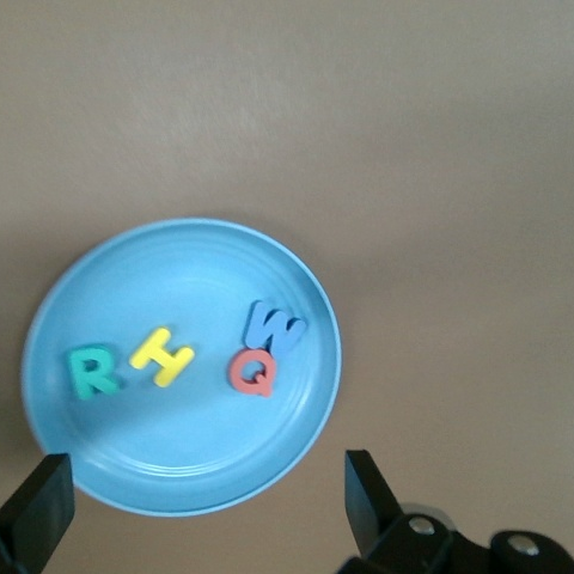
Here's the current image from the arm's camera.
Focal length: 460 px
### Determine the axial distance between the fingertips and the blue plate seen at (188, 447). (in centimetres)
14.8 cm along the approach axis.

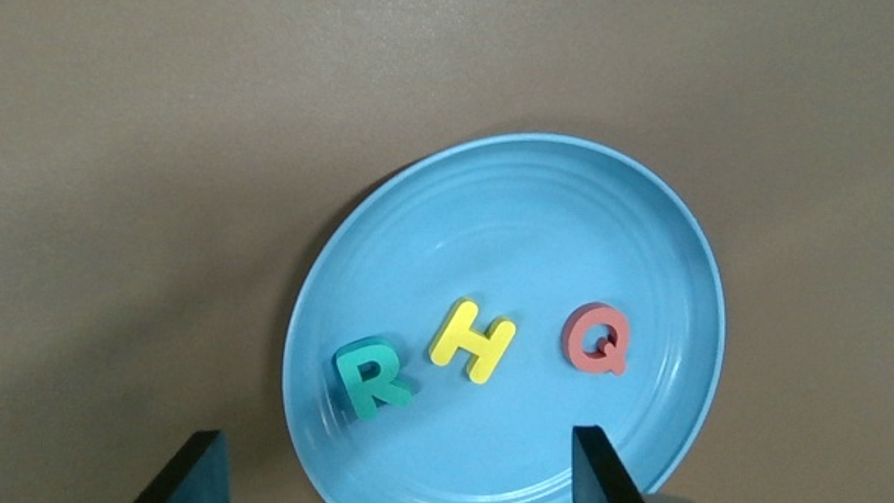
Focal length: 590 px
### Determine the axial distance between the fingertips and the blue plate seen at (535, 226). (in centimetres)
10.3 cm along the approach axis.

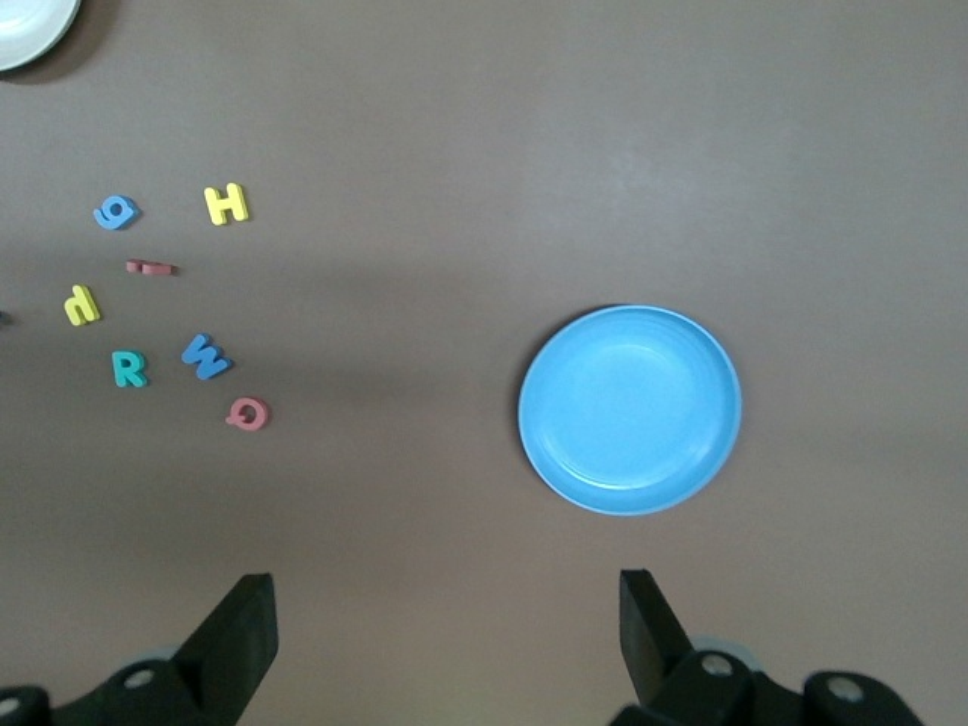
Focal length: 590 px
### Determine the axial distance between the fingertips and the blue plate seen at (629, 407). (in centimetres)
37.7 cm along the approach axis.

